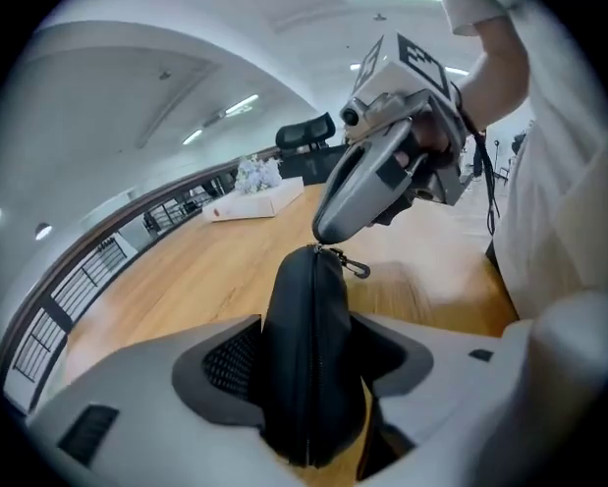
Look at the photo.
Would the box at (252, 200) be farther from the viewpoint than the black office chair at (307, 135)?
no
how about the point at (232, 236), is it farther than 200 mm from the camera
yes
Quick one: depth of the point at (362, 295) (millimeters)? No need to be exact.
150 mm
Distance from camera: which is greater, the point at (354, 260) or the point at (182, 206)?
the point at (182, 206)
In terms of depth, which comes first from the camera: the point at (322, 258) or the point at (234, 299)?
the point at (322, 258)
What's the distance to the point at (253, 182) from the camera position (millimeters)? No need to be exact.
421 mm
